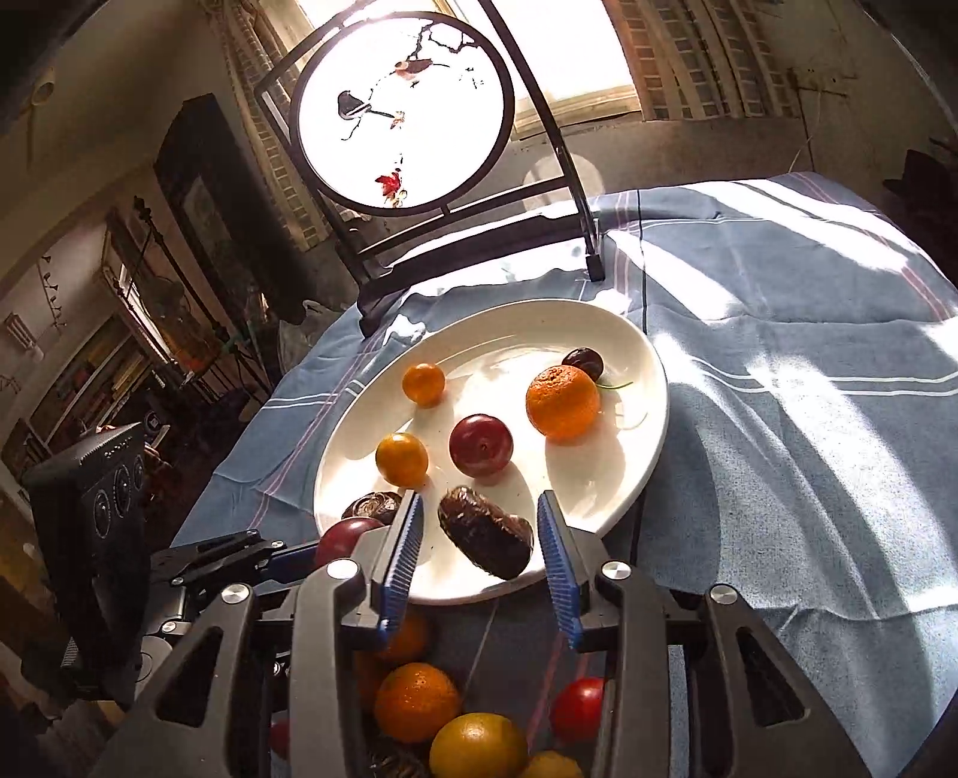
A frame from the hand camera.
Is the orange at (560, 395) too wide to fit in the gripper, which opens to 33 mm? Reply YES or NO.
YES
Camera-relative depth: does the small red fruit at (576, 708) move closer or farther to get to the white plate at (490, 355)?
farther
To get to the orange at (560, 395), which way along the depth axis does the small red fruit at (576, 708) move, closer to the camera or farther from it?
farther
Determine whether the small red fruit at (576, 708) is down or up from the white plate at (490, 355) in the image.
down
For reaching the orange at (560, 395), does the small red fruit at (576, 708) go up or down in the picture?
up
